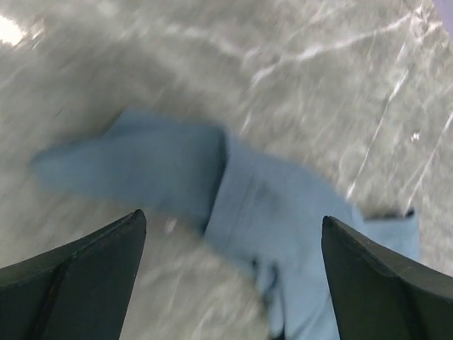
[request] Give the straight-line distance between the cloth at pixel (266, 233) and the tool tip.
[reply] 9.2 cm
